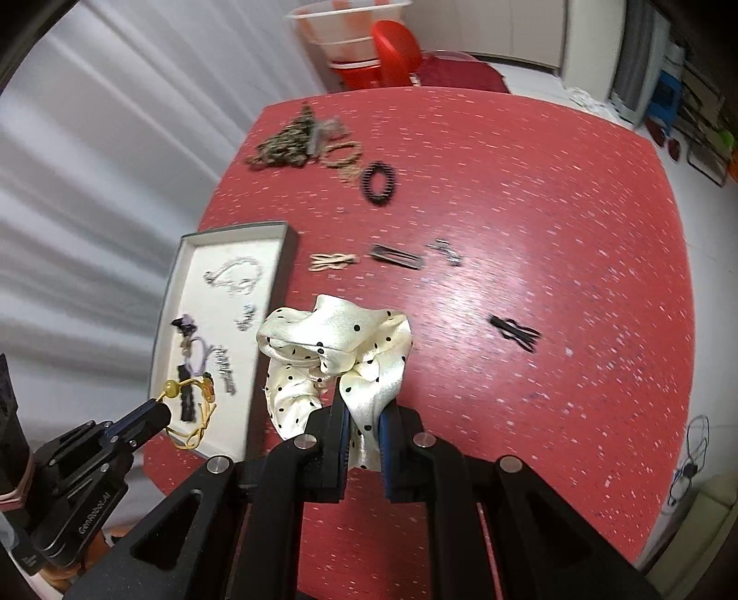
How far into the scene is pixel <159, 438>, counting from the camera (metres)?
Maybe 0.341 m.
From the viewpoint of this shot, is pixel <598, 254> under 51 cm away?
Yes.
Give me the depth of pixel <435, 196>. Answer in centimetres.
Estimated at 29.4 cm.
